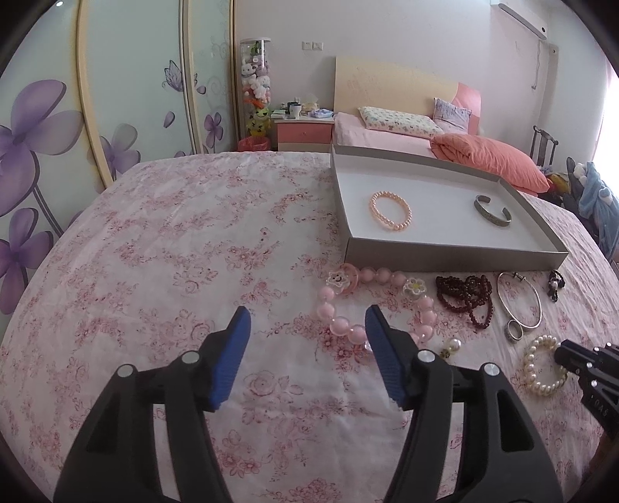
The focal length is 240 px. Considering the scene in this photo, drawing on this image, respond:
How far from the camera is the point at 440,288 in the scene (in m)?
0.17

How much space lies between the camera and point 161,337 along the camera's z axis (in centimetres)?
13.7

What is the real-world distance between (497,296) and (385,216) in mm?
145

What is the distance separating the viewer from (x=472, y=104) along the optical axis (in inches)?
61.20

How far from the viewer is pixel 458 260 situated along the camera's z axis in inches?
6.88

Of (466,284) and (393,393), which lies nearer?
(393,393)

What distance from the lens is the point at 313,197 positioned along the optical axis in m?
0.27

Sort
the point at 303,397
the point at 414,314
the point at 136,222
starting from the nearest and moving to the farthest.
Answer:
the point at 303,397, the point at 414,314, the point at 136,222

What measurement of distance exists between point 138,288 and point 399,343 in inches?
7.87

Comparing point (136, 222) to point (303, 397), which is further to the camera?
point (136, 222)

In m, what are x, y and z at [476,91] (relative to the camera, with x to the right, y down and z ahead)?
(1.631, -1.564, 1.470)

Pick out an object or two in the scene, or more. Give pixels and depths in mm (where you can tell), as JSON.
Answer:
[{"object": "grey shallow box", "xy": [449, 253], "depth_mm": 170}, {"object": "nightstand", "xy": [304, 133], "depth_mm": 1701}, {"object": "pink bead bracelet", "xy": [381, 305]}, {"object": "ring", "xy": [515, 331]}, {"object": "loose pearl earring", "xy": [451, 346], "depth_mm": 132}, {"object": "white pearl bracelet", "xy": [541, 365]}]

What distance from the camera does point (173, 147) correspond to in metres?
1.04

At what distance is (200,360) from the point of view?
0.230 ft

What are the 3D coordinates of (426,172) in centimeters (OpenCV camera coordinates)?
(18.3, -12.4, 32.4)

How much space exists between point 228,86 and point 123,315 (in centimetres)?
205.5

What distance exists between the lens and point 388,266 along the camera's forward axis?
7.19 inches

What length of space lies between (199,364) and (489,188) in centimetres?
46.7
